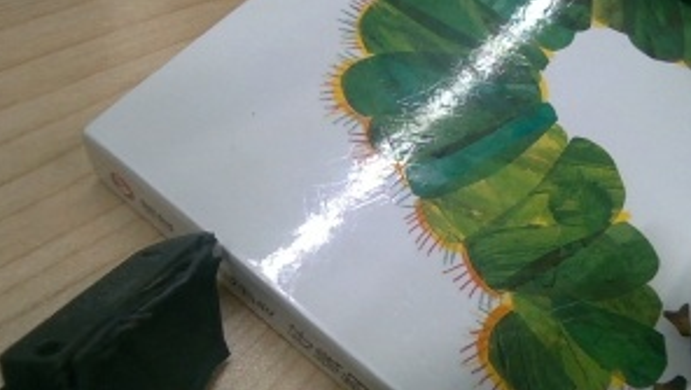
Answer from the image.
The surface at 372,31 or the surface at 190,246: which one is nearer the camera? surface at 190,246
Does the camera see the surface at 260,220 at a greater distance than the surface at 96,204? Answer yes or no. no
Please tell me the depth of the book at pixel 292,155 as seen from the camera. Report lengths in m. 0.091
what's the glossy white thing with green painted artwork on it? A picture book
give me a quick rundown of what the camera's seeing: A glossy white picture book with a green painted caterpillar on its cover lies on a pale wood-grain surface. A bright streak of reflected light runs across the cover. A dark gripper finger pokes in at the bottom left, by the book's spine.
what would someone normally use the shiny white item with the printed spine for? It's for reading and looking at the pictures, usually with young children.
